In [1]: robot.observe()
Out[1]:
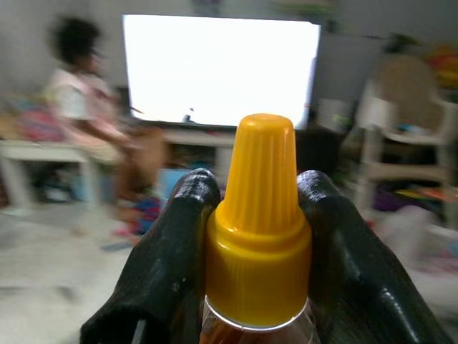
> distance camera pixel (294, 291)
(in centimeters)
7.1
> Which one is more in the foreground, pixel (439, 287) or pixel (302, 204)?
pixel (302, 204)
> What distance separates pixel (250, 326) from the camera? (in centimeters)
7.5
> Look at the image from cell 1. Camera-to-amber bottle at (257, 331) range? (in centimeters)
7.8
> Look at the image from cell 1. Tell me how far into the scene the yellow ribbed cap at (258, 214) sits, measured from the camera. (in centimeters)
6.5
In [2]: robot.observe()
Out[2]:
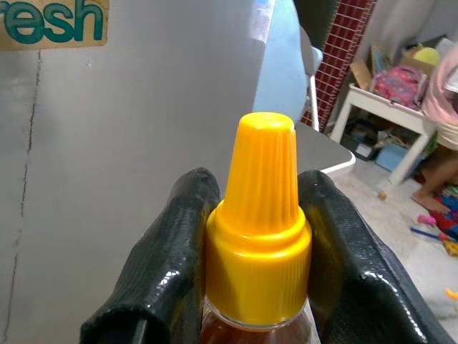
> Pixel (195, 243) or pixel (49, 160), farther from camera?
pixel (49, 160)
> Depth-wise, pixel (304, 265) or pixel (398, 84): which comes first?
pixel (304, 265)
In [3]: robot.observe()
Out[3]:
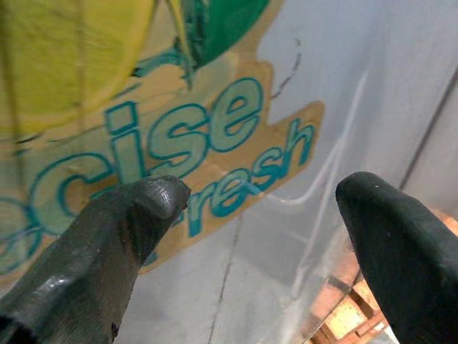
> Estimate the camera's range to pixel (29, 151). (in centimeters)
7.4
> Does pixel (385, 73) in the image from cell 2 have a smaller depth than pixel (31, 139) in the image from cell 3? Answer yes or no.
no
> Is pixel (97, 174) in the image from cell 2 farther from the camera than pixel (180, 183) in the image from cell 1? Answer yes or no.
yes
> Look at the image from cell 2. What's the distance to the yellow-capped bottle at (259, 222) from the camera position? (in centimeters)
6.6
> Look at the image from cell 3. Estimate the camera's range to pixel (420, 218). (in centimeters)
6.7
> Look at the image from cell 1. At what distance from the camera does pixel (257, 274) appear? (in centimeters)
6.5
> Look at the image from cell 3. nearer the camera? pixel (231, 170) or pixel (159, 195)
pixel (159, 195)
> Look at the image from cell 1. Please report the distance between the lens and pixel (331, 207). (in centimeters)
7.3
